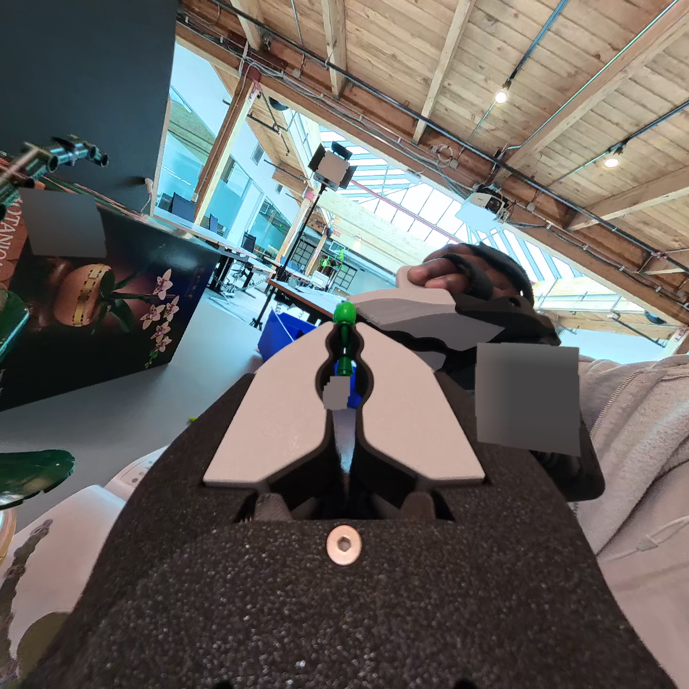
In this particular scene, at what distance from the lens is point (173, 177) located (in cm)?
479.7

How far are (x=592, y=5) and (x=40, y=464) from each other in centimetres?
352.1

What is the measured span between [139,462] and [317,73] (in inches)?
206.38

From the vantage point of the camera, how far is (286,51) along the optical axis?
3841 mm

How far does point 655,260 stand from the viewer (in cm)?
387.6

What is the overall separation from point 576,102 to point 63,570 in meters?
3.85

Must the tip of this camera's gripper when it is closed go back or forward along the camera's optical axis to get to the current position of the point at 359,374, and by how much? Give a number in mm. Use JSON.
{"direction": "back", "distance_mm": 44}

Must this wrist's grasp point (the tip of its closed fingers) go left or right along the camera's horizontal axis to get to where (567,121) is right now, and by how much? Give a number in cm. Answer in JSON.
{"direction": "right", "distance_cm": 198.8}

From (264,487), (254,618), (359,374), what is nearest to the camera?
(254,618)

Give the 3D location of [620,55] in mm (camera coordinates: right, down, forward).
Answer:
(2020, -2112, 2115)

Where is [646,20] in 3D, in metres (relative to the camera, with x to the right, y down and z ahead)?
(1.997, -2.145, 1.912)

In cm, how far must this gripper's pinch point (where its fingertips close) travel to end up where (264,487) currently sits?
9.2

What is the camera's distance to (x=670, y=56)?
203.0 centimetres

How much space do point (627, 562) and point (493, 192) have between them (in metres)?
4.12

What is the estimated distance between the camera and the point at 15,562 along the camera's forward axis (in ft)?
0.52

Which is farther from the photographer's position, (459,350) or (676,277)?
(676,277)

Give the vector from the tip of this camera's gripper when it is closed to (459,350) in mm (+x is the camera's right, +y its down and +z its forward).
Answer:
(71, 12, 36)

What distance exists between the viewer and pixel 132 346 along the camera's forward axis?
348 mm

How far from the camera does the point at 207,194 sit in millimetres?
4335

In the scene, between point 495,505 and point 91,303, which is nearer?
point 495,505

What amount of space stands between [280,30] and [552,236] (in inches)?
177.36

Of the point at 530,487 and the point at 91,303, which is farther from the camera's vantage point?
the point at 91,303

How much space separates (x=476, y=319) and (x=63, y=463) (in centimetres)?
19.9

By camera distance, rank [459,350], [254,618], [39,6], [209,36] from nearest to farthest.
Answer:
[254,618]
[459,350]
[39,6]
[209,36]

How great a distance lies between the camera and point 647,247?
10.856 ft

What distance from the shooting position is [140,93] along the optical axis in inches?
14.21

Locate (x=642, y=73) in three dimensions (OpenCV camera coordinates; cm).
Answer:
(226.8, -206.6, 220.2)
